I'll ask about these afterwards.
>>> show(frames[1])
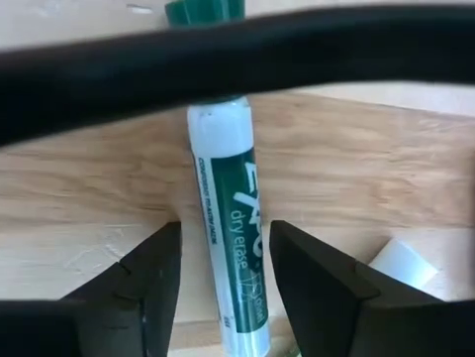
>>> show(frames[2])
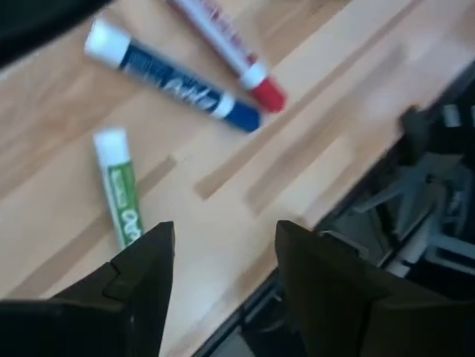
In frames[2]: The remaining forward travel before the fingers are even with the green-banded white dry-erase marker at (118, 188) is 0.074 m.
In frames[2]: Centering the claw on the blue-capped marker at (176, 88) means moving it 0.024 m to the left and 0.042 m up.
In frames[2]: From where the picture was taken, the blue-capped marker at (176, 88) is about 0.188 m away.
